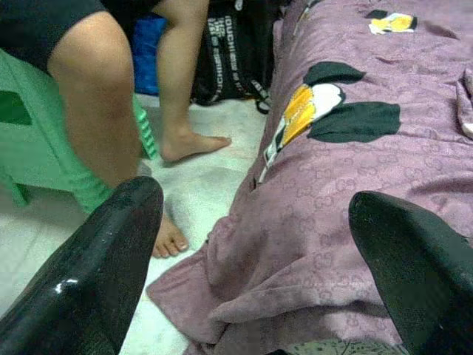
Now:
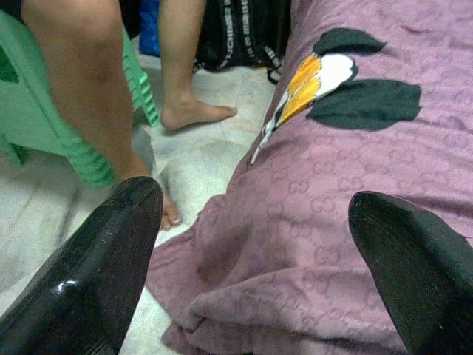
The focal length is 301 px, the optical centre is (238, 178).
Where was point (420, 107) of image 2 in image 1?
[401, 122]
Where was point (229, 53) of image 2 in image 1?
[219, 88]
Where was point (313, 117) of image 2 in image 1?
[313, 136]
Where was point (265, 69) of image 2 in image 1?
[253, 100]
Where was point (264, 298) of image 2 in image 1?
[285, 287]
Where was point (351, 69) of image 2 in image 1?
[339, 95]
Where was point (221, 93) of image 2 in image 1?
[214, 125]
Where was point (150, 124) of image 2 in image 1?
[149, 157]
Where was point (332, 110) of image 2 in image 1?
[329, 129]
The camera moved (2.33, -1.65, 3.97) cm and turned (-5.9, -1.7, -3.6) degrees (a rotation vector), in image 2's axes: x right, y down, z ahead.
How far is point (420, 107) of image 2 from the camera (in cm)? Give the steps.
Same point in image 1: (401, 122)
Lens distortion: small
Without the rotation = (401, 122) rotated by (5.9, 1.7, 3.6) degrees = (421, 99)
Shift in y = 99 − 107 = -8 px, too small to triangulate
Depth by eye ≈ 26.2 cm
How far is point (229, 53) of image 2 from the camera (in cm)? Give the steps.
Same point in image 1: (219, 88)
Lens distortion: small
Without the rotation = (219, 88) rotated by (5.9, 1.7, 3.6) degrees = (234, 52)
Shift in x = 234 − 229 = 5 px, too small to triangulate
Depth by eye ≈ 110.8 cm
